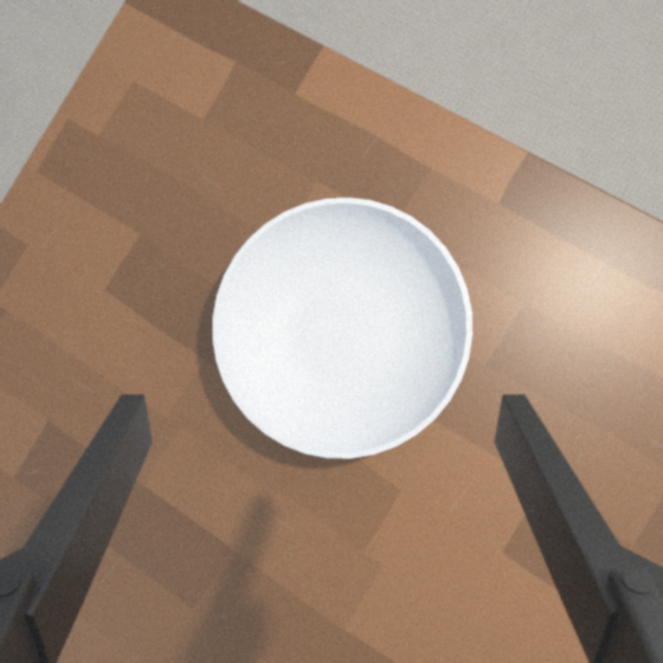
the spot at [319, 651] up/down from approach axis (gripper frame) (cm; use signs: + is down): 25.8
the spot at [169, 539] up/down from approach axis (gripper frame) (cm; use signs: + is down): 20.8
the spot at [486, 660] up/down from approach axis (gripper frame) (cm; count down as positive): 24.9
